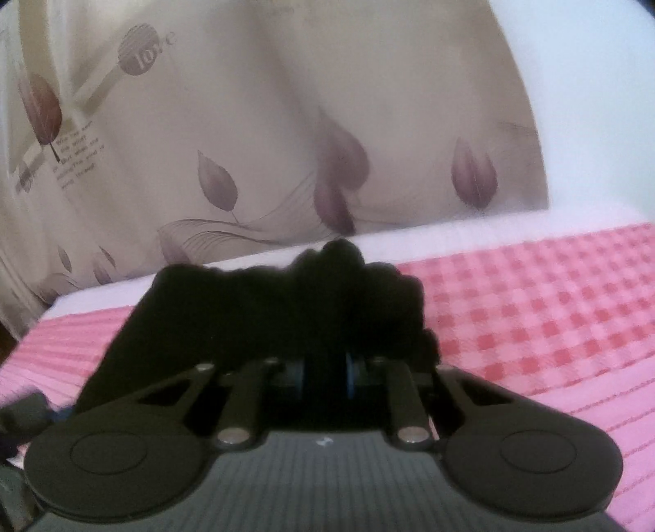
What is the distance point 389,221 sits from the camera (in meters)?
0.343

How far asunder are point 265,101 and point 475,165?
9.58 inches

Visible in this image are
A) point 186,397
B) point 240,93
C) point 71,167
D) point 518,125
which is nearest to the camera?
point 186,397

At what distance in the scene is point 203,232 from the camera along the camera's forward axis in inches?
16.88

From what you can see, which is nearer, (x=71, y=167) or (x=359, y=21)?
(x=359, y=21)

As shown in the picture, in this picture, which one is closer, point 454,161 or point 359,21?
point 359,21

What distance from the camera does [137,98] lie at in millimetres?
305

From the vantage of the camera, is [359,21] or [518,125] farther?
[518,125]

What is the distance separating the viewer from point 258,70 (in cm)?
27.6

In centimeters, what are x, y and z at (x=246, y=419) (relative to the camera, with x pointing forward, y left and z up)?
(6.0, 1.7, -3.4)

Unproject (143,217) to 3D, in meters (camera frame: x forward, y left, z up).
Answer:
(0.423, 0.288, 0.079)

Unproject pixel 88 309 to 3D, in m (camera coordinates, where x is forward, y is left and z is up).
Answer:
(0.473, 0.469, -0.085)

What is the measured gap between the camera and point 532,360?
0.163 metres

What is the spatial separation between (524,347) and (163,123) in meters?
0.454

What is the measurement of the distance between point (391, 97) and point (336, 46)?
74 millimetres

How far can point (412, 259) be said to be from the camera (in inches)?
11.81

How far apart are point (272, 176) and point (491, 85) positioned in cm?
27.6

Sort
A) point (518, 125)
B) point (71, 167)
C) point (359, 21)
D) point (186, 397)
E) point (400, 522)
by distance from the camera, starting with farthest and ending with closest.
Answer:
point (71, 167), point (518, 125), point (359, 21), point (186, 397), point (400, 522)

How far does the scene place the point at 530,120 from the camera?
24.8cm

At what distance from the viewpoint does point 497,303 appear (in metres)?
0.215

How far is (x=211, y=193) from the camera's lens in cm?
38.8

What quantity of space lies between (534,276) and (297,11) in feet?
1.067

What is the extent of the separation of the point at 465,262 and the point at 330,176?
0.174 meters
